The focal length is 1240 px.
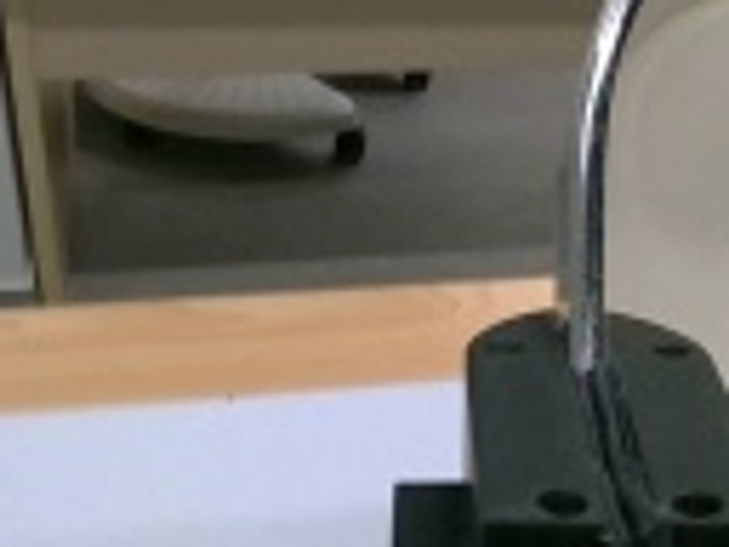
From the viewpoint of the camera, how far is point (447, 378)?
0.438m

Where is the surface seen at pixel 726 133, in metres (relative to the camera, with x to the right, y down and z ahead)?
(0.049, -0.019, 0.166)

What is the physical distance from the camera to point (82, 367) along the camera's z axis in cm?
43.9

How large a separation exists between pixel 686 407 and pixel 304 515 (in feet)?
0.876

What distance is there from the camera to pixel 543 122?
2.117 m

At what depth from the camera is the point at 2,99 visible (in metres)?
1.344

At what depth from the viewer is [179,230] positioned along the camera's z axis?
1.753 metres

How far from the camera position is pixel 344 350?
45.4cm

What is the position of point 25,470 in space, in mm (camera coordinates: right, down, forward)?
(-97, 57, 363)

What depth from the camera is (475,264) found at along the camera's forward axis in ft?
5.554

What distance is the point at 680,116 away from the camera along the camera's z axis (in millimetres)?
164

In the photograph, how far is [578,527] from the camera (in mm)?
78

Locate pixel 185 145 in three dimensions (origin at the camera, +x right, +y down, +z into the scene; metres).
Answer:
(-0.275, -0.197, 1.973)
